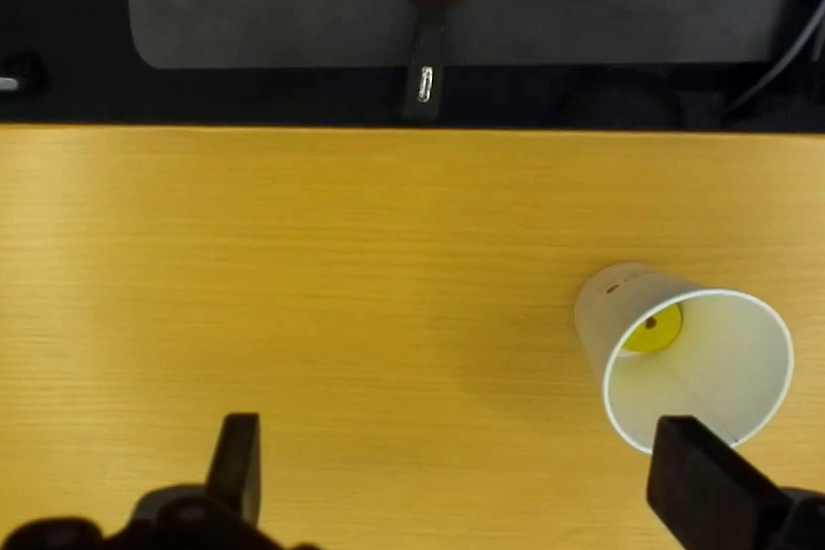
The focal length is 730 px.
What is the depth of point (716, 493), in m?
0.134
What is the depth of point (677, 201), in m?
0.428
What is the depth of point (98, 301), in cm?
47.6
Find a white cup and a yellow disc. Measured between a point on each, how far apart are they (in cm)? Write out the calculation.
White cup: pixel (713, 378), depth ≈ 40.6 cm
Yellow disc: pixel (664, 333), depth ≈ 45.2 cm
Gap in the image plane ≈ 2.6 cm
Depth gap = 45.2 - 40.6 = 4.6 cm
Straight-line distance = √(gap in the image plane² + depth gap²) = √(2.6² + 4.6²) = 5.3 cm
